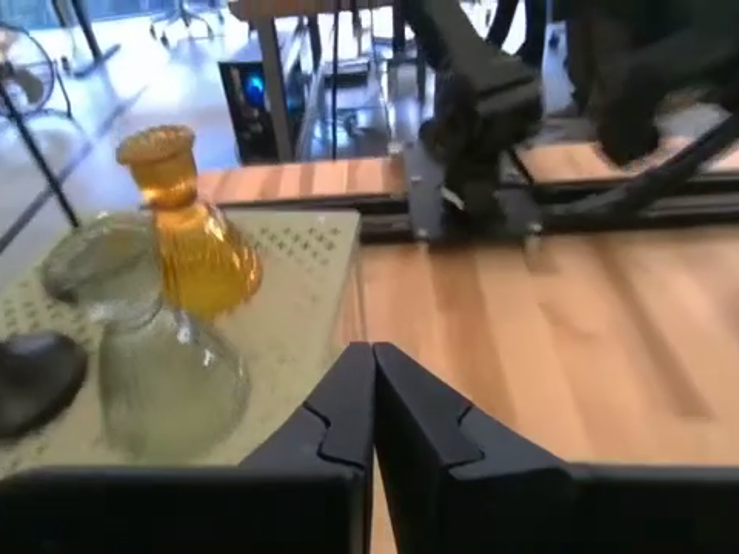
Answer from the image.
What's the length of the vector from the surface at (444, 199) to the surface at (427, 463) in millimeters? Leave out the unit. 506
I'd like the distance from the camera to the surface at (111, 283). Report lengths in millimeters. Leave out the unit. 182
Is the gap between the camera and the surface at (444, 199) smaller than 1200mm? Yep.
